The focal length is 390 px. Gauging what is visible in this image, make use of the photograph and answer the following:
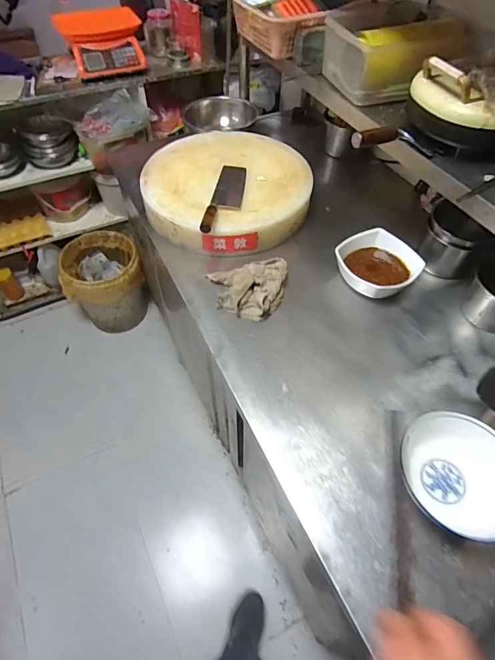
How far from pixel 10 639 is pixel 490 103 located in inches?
71.72

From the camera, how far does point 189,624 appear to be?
48.10 inches

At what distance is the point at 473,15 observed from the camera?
0.928m

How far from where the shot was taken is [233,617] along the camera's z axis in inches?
44.44

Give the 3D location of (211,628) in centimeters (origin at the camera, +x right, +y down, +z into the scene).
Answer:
(-11.3, 94.2, 122.7)

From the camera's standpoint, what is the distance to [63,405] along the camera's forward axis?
1.594m

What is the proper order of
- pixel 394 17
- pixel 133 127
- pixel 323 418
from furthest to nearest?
pixel 133 127, pixel 394 17, pixel 323 418

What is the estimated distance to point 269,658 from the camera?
1.163 m

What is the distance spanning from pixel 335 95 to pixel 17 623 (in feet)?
5.780

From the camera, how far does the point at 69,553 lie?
1.328m

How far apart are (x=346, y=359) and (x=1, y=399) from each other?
1415 mm

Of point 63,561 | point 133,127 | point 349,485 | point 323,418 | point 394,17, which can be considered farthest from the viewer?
point 133,127

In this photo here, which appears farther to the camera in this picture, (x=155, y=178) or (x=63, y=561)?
(x=63, y=561)

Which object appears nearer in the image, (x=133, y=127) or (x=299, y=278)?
(x=299, y=278)

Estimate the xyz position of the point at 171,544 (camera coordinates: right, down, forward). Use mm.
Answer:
(-263, 738, 1338)

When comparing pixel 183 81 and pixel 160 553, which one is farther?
pixel 183 81

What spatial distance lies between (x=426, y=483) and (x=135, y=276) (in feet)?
4.491

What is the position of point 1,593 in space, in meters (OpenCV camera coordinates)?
(-0.783, 0.836, 1.235)

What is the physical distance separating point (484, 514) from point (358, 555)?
205mm

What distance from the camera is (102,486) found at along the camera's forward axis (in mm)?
1444

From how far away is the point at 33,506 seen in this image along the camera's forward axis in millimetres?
1389

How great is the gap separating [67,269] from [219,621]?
1457 millimetres

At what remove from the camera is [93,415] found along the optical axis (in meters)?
1.584
